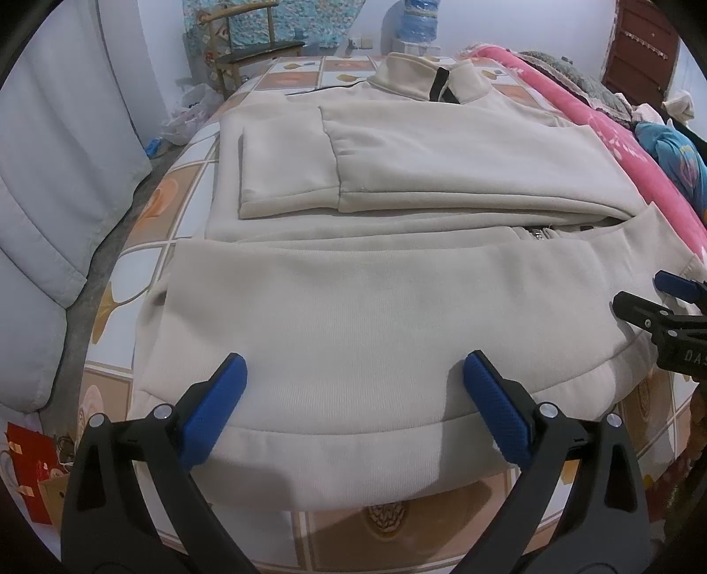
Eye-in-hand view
What's the camera depth reading for point 523,381? (in cm) -> 10.3 centimeters
Report the point-to-point distance between point 523,381 and point 458,298. (in cm) -> 5.4 centimeters
What depth does the camera see point 281,486 at? (in cm) -> 8.5 centimeters
